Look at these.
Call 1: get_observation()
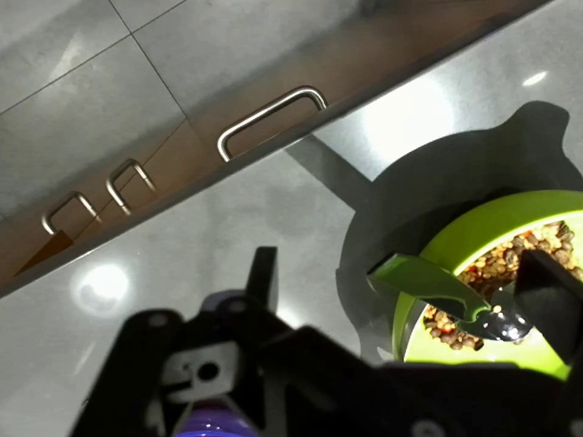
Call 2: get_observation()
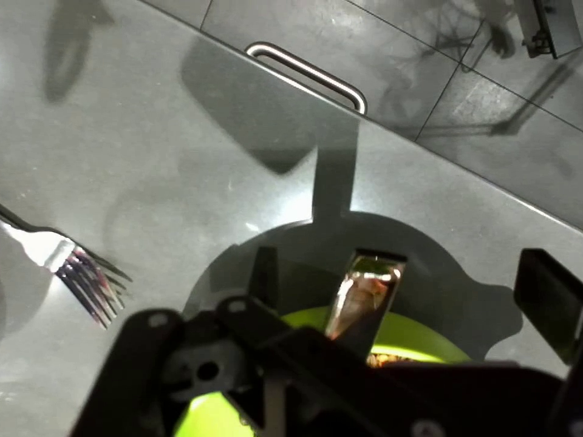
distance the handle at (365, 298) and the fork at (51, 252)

About 20.3 cm.

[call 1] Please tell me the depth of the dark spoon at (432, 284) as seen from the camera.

About 22.1 cm.

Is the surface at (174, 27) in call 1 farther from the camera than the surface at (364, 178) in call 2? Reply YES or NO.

YES.

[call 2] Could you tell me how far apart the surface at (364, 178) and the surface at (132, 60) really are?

About 13.9 cm.

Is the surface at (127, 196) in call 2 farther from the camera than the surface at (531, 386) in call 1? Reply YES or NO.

YES.

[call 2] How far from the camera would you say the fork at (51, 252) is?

About 27.2 cm.

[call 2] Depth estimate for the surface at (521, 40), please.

About 106.7 cm.

